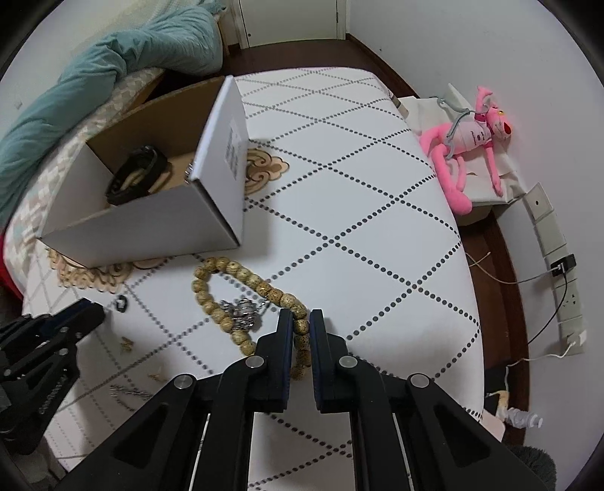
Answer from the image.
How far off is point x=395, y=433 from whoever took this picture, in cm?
Roughly 4.2 cm.

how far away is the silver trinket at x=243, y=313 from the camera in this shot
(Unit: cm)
Roughly 13.7 cm.

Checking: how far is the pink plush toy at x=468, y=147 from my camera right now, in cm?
Roughly 46.0 cm.

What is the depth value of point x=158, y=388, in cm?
Roughly 12.0 cm.

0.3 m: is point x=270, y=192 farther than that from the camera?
No.

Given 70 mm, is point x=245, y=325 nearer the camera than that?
No.

